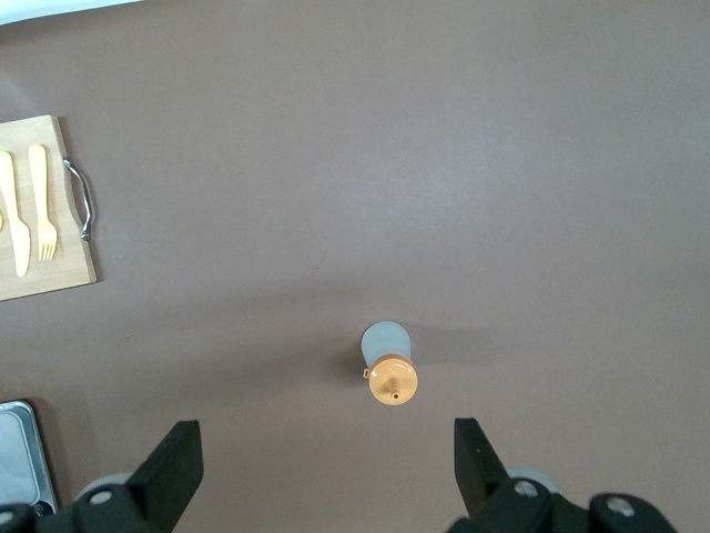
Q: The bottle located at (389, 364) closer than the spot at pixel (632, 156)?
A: Yes
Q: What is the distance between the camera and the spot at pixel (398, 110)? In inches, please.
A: 23.5 inches
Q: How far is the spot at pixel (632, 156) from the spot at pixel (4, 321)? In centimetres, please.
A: 93.9 centimetres
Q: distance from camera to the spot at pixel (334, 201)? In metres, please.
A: 0.608 metres
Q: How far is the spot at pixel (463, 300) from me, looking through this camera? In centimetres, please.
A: 61.7 centimetres
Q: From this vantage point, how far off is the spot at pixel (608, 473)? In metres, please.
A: 0.637 metres
